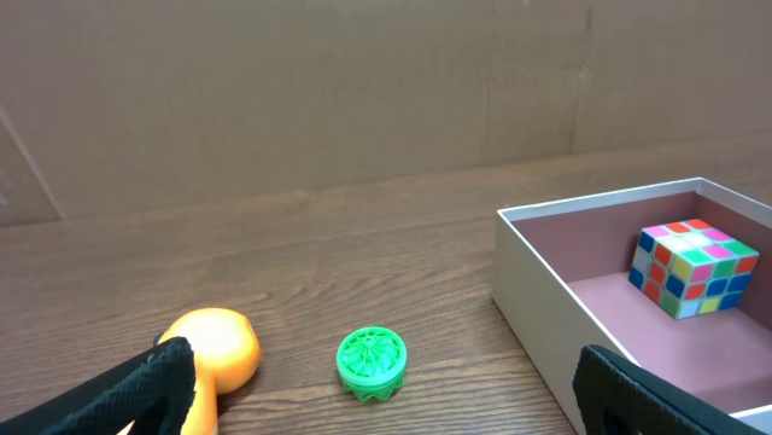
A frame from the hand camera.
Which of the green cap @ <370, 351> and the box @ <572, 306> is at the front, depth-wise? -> box
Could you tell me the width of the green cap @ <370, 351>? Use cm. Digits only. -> 4.9
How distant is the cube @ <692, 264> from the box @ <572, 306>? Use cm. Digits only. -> 14.5
